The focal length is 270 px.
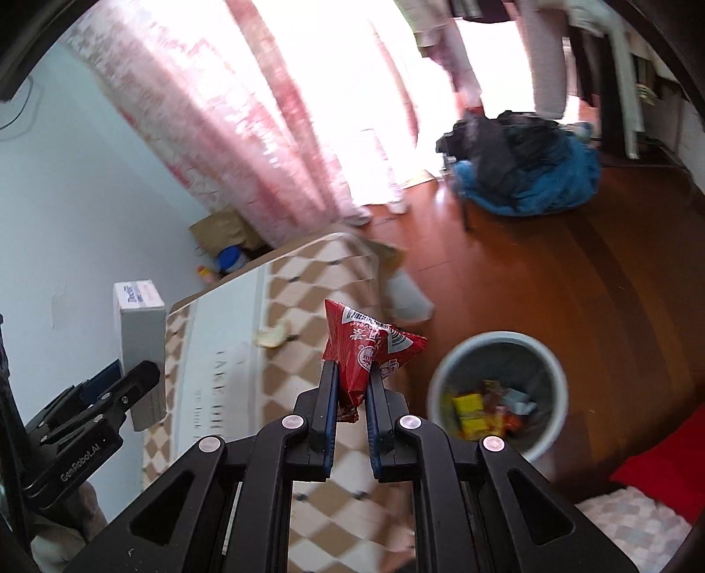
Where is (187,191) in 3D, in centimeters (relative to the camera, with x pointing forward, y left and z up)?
(103.5, 76.4, 50.5)

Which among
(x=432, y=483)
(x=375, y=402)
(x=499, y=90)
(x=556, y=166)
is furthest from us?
(x=499, y=90)

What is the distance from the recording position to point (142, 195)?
907 millimetres

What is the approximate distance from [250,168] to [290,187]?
16.9cm

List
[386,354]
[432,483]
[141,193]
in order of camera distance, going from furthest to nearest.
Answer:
[141,193] → [386,354] → [432,483]

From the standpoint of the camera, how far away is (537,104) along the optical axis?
50.7 cm

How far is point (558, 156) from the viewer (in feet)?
1.96

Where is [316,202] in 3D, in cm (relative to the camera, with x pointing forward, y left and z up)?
(102.4, 13.3, 38.2)

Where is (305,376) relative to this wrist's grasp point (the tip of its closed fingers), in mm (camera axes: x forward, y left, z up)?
(239, 64, -70)

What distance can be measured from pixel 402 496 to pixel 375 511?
8.8 centimetres

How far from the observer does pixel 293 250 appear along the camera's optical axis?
530 millimetres

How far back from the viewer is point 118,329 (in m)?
0.13

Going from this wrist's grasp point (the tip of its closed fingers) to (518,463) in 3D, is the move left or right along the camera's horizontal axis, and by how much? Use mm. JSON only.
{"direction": "right", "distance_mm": 45}

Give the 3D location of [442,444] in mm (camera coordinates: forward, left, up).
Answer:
(66, -26, -41)

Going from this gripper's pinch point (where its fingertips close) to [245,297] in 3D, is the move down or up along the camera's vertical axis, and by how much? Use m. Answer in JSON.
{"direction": "up", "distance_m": 0.042}

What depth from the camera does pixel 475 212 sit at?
36.86 inches

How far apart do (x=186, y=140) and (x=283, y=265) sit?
1.963 feet

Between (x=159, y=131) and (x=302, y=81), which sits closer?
(x=302, y=81)

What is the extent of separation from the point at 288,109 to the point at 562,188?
0.93m

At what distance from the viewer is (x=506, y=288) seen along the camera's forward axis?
2.428ft

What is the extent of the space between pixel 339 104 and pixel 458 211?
600 millimetres

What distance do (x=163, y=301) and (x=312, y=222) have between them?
718 millimetres

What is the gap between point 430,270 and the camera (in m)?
0.89

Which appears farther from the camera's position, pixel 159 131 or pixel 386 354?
pixel 159 131

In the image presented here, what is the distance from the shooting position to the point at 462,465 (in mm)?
61

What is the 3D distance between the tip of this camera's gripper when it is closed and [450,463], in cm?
7.6

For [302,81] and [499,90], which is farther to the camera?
[499,90]
